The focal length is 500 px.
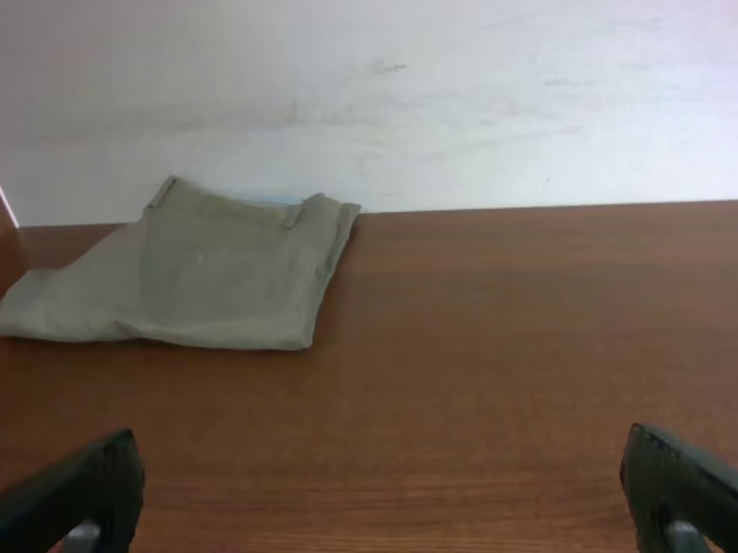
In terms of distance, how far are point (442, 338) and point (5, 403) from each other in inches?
13.32

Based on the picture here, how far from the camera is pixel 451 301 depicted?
0.447 m

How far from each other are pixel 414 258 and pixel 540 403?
22.6 centimetres

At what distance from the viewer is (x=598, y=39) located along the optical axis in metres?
0.511

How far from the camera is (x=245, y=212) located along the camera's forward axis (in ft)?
1.958

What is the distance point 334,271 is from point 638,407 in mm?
295

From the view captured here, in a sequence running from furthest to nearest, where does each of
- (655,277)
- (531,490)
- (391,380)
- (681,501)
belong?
(655,277), (391,380), (531,490), (681,501)

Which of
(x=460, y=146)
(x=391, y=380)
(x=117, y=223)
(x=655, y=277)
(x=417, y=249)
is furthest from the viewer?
(x=117, y=223)

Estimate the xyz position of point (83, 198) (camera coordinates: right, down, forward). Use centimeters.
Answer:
(-37.6, -10.2, 66.9)

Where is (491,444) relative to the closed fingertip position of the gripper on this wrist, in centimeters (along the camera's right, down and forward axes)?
(7.4, 7.1, 21.2)

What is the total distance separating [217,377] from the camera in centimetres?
38.8

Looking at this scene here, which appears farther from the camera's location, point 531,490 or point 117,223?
point 117,223

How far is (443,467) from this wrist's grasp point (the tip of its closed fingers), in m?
0.221

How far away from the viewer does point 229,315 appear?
16.01 inches

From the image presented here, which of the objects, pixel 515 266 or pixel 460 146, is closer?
pixel 515 266

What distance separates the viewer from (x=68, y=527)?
75mm

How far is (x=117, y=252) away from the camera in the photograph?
515 mm

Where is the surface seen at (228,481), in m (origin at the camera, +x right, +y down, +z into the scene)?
(-0.085, 0.124, 0.303)

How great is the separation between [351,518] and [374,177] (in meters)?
0.423

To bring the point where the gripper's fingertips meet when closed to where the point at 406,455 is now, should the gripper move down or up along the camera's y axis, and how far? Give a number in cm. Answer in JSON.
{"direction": "down", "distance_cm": 7.6}

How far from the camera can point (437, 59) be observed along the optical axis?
539 mm

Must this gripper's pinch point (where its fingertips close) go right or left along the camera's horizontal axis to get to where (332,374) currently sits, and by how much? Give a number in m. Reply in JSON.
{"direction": "left", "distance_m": 0.029}

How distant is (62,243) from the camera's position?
63.7 centimetres

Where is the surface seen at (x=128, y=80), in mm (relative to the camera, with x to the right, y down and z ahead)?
(-279, -228, 587)

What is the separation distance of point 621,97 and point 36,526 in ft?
2.011

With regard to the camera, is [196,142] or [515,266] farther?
[196,142]

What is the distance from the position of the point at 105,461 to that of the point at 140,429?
295mm
